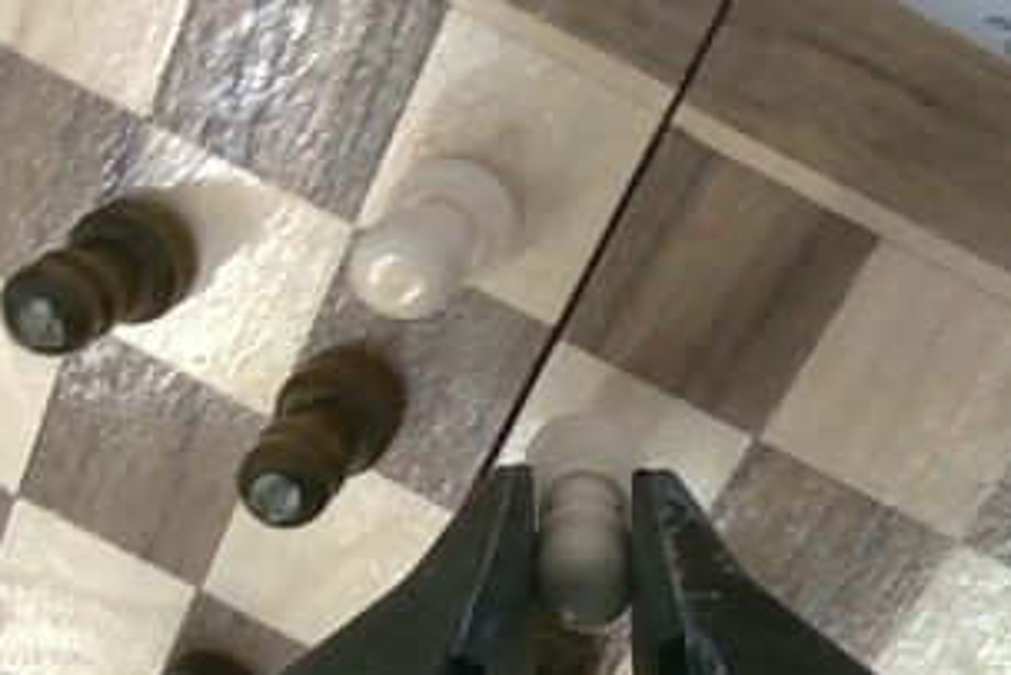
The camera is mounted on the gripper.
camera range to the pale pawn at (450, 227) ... 14.5cm
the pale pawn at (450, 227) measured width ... 1.1cm
